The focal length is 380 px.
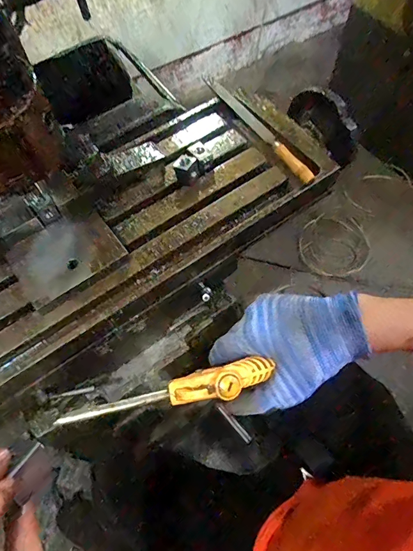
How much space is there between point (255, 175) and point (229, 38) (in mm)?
1584

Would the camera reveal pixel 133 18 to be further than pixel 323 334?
Yes

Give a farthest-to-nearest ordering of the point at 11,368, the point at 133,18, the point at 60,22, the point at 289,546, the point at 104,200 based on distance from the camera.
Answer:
the point at 133,18, the point at 60,22, the point at 104,200, the point at 11,368, the point at 289,546

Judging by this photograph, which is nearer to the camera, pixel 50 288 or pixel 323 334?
pixel 323 334

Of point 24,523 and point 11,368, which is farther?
point 11,368

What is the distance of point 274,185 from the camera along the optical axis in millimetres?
556

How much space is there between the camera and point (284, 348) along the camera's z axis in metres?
0.286

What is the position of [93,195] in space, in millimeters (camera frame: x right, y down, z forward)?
(-151, -106, 512)

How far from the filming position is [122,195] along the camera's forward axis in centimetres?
52.4

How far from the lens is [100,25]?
4.888ft

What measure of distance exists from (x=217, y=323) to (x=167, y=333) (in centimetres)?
9.7

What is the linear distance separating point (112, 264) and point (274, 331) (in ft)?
0.869

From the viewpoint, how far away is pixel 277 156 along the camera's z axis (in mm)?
581

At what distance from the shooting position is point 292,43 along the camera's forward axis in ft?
6.688

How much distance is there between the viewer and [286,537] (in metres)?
0.408

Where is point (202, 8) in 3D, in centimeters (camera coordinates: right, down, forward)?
(-1.8, -115.2, 165.5)

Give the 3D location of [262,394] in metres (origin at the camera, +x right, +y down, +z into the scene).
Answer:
(0.043, 0.091, 0.292)

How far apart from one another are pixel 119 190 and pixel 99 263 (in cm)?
10.9

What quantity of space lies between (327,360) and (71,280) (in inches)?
12.78

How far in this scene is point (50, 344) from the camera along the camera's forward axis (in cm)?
46.9

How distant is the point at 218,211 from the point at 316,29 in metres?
1.938

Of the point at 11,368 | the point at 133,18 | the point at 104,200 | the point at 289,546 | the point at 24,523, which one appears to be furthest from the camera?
the point at 133,18

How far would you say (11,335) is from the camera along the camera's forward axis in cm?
46.4
